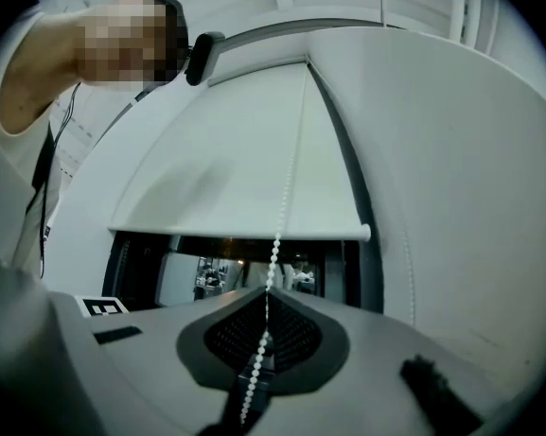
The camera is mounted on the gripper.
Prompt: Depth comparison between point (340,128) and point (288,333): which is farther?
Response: point (340,128)

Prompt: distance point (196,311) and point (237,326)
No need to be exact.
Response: approx. 3 cm

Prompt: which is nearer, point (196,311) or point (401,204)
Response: point (196,311)

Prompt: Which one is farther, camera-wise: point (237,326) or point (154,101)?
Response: point (154,101)

